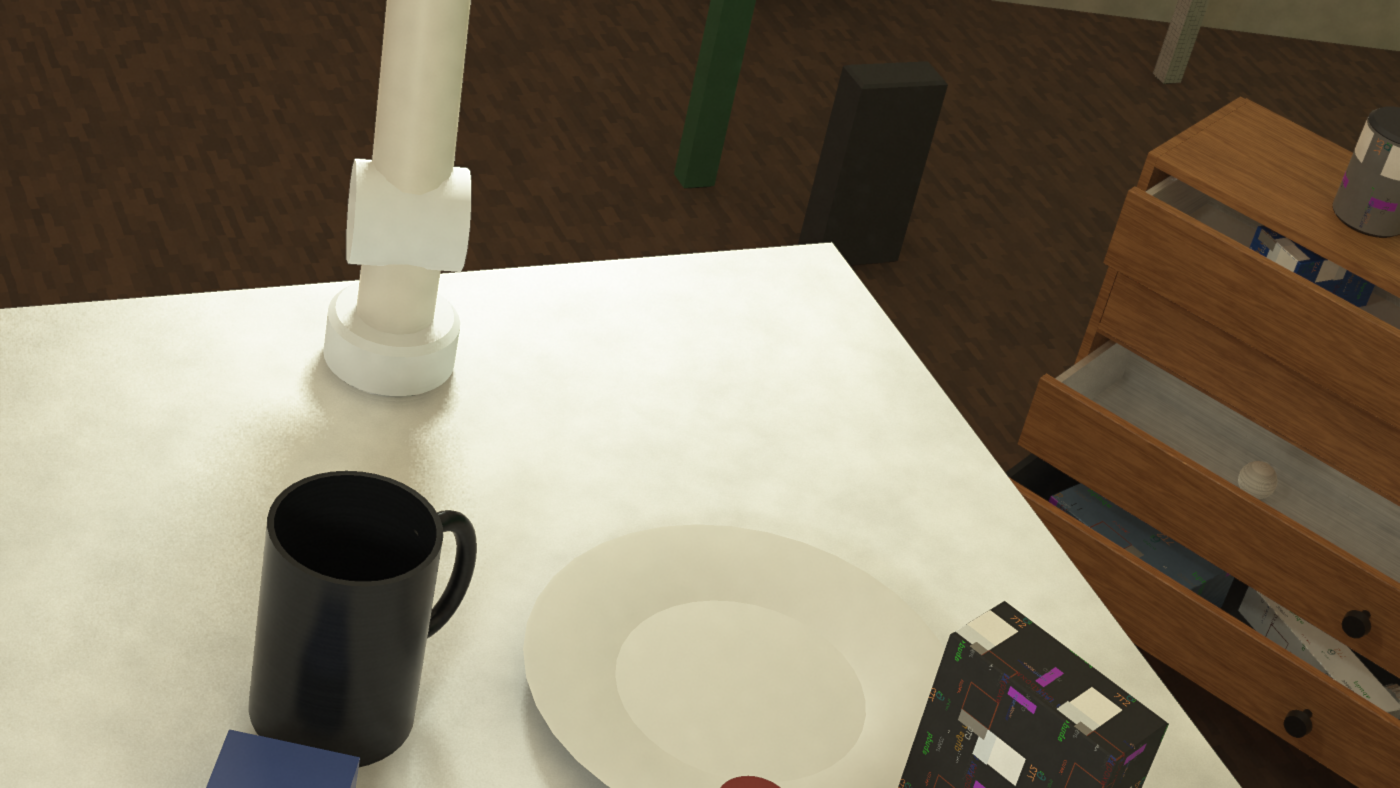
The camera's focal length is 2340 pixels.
the mug seen at (x=345, y=632) maximum length: 13 cm
the mug seen at (x=345, y=632) physical width: 8 cm
